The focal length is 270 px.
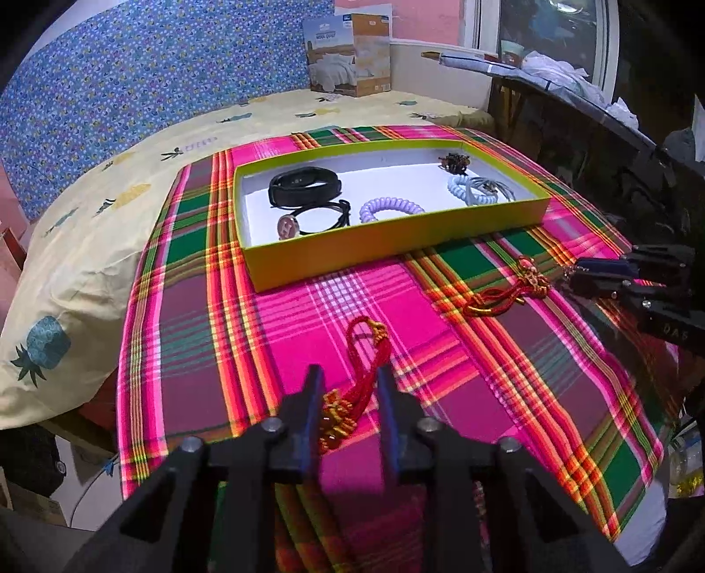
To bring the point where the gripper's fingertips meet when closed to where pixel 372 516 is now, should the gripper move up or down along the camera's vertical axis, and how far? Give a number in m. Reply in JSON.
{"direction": "down", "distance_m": 0.052}

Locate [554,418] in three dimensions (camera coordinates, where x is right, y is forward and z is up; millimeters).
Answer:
(110, 104, -62)

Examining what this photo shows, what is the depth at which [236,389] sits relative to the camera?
0.396ft

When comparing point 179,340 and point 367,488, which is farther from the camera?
point 179,340

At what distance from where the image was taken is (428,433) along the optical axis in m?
0.073

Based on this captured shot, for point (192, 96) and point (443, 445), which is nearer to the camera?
point (443, 445)

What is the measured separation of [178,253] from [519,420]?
0.848ft

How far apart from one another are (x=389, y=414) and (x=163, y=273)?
0.189m

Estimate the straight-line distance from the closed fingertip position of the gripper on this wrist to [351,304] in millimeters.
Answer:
42

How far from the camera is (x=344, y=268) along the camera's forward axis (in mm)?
170

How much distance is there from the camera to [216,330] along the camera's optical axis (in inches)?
5.59

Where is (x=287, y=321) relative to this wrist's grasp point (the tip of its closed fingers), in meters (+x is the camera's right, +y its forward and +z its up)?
(-0.034, 0.017, 0.024)

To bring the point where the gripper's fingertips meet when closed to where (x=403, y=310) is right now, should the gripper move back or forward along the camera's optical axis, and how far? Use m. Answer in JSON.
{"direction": "forward", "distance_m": 0.022}

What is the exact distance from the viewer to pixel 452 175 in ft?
0.903

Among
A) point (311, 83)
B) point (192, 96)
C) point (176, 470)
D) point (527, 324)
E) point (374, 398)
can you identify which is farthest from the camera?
point (311, 83)

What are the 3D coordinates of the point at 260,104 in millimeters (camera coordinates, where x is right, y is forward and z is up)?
(-430, 1010, 965)

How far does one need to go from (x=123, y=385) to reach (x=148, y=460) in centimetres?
5.2

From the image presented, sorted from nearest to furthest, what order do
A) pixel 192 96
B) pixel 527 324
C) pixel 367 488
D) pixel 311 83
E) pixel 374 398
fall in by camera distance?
pixel 367 488 < pixel 374 398 < pixel 527 324 < pixel 192 96 < pixel 311 83

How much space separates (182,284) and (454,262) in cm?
19.3

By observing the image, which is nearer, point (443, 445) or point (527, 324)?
point (443, 445)

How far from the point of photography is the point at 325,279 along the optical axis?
6.57 inches

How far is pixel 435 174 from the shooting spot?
0.272 meters

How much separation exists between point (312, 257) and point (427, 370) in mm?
88

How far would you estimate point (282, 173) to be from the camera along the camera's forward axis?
23.0 centimetres

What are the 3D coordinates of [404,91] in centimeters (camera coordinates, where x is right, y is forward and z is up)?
(32.1, 119.2, 122.2)

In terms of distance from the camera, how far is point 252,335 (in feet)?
0.462

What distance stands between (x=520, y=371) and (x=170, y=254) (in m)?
0.262
